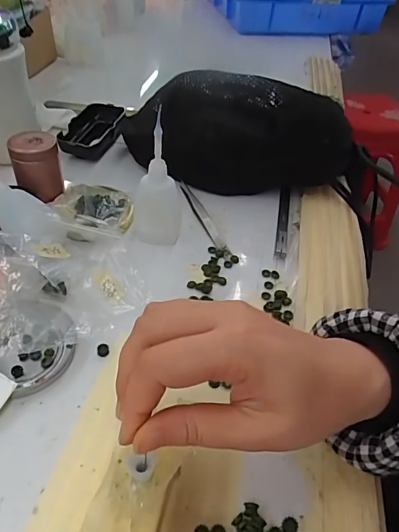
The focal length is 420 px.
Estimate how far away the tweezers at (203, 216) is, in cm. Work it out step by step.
Opposite edges: (181, 181), (223, 249)
Real size across the view: about 8.3 cm
Apparent size = sqrt((223 - 181)^2 + (249 - 181)^2) = 80 px
Distance = focal length * real size / apparent size = 420 * 8.3 / 80 = 43.6 cm
